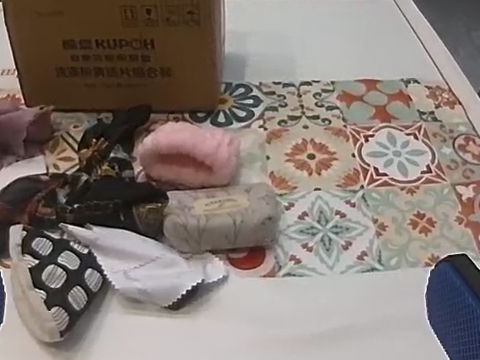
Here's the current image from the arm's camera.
Need to know how long the grey pouch located at (x=232, y=218) is before moving on. (Unit: millimetres) Roughly is fine.
95 mm
From the camera's point of view, which is nearer: the cardboard box located at (x=110, y=26) or the white cloth located at (x=147, y=271)?
The white cloth
Measure the grey pouch located at (x=232, y=218) to the cardboard box located at (x=110, y=26), straight line. (Unit: millimetres) Roughly is fine.
239 mm
